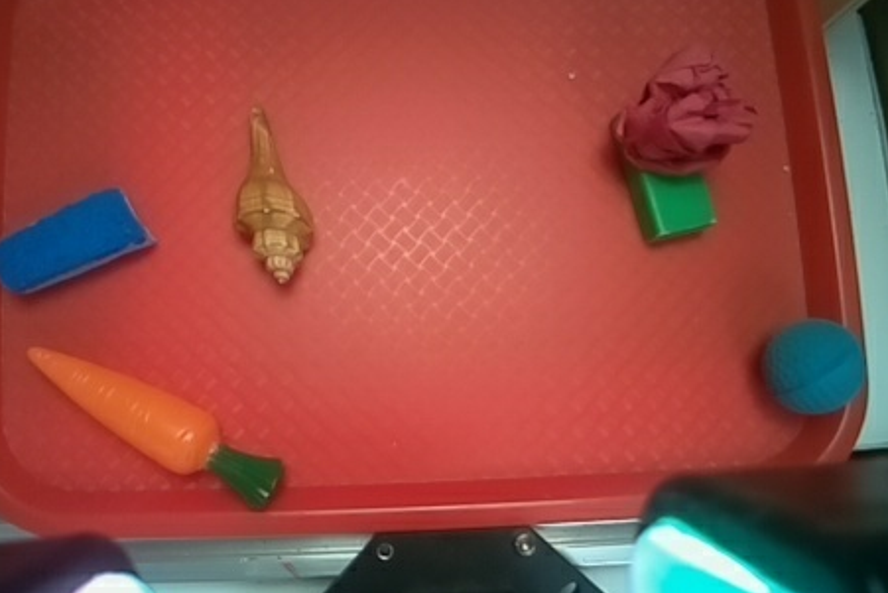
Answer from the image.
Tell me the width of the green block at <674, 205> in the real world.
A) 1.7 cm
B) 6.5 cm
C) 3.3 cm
C) 3.3 cm
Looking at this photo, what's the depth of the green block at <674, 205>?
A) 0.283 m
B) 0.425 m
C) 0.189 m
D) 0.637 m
A) 0.283 m
